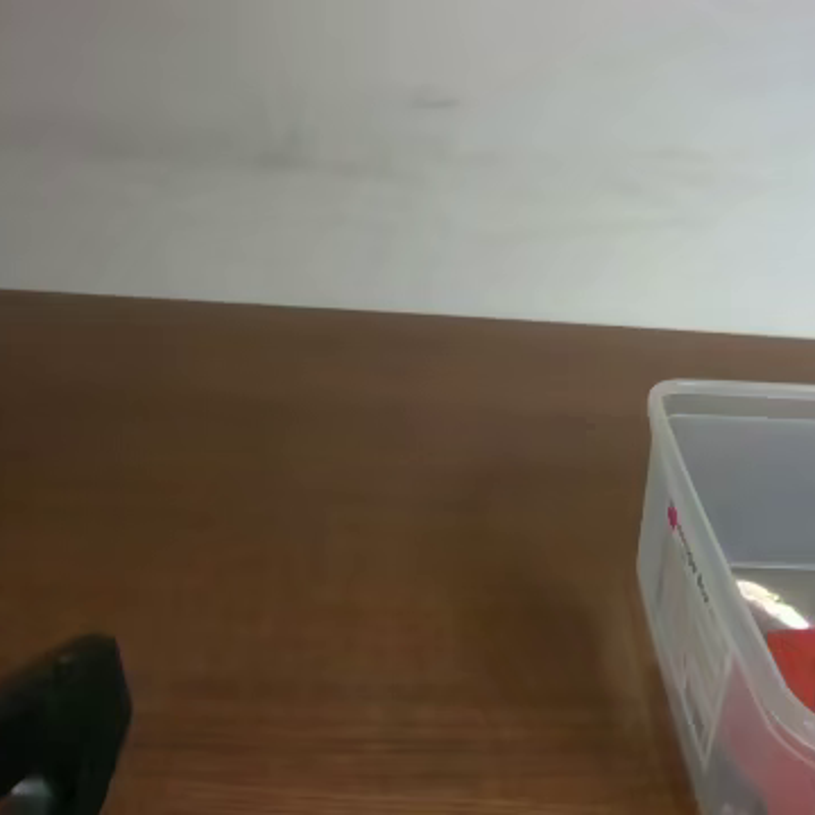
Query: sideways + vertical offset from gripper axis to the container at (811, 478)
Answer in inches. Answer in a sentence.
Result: The gripper should go 6.2 in right and 4.3 in down.
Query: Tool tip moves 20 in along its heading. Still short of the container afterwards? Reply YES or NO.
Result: NO
